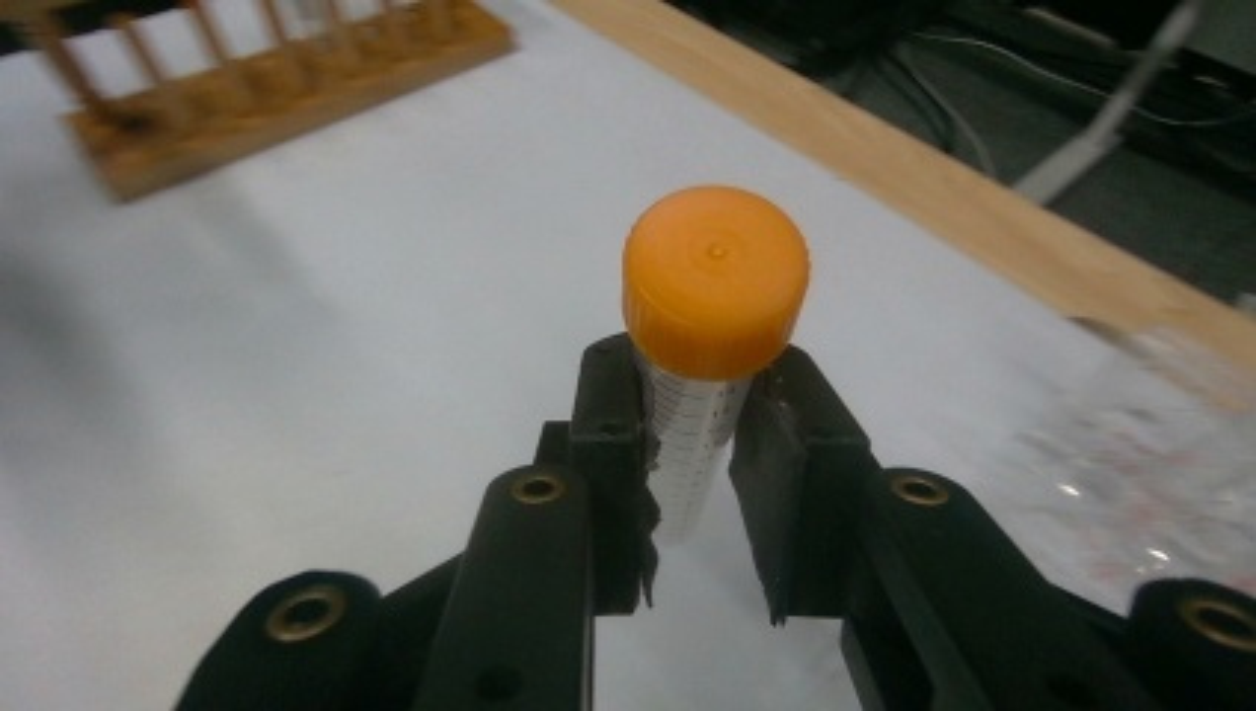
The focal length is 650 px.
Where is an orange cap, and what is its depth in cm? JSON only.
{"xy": [718, 265], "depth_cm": 5.8}
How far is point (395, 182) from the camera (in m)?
0.336
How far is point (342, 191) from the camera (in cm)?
33.0
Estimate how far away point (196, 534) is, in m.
0.223
